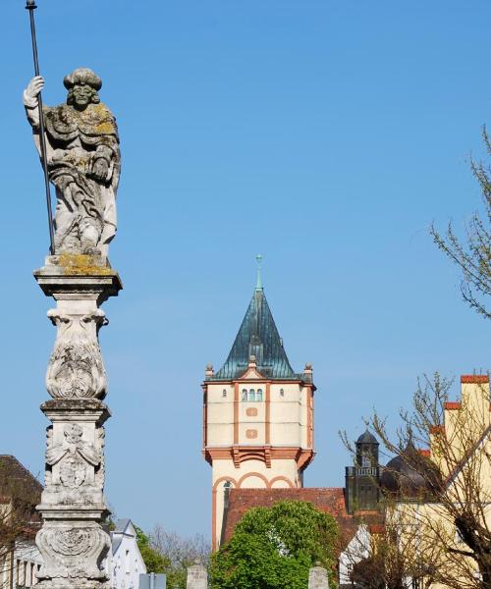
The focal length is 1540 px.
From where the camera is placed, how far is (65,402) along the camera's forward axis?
12602 millimetres

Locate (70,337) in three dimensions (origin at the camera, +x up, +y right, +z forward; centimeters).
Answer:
(-36, -146, 1284)

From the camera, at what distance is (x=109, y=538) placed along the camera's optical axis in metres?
12.6

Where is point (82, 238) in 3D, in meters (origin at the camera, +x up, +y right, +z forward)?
(0.48, -1.39, 13.19)

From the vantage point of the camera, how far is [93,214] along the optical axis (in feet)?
43.5

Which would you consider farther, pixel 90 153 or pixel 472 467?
pixel 472 467

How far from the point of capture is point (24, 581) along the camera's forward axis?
2426 inches

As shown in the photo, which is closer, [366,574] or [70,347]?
[70,347]

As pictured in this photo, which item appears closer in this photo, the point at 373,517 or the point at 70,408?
the point at 70,408

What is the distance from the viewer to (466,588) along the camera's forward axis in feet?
67.5

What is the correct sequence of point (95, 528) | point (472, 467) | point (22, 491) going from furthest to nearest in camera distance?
1. point (22, 491)
2. point (472, 467)
3. point (95, 528)

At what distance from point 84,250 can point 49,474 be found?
1961mm

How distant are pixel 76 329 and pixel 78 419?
0.80 metres

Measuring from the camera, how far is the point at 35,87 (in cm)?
1330

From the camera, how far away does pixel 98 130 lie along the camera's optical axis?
13.4 m

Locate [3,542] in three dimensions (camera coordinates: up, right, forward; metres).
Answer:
(-5.89, -5.75, 36.50)

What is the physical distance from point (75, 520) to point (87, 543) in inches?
8.2

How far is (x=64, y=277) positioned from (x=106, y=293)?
397mm

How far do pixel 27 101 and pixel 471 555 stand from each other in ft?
27.8

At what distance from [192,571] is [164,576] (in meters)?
44.5

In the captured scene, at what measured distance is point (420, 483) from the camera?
60688 mm

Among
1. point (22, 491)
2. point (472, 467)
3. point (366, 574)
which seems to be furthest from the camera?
point (22, 491)

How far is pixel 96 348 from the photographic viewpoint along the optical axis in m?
12.9
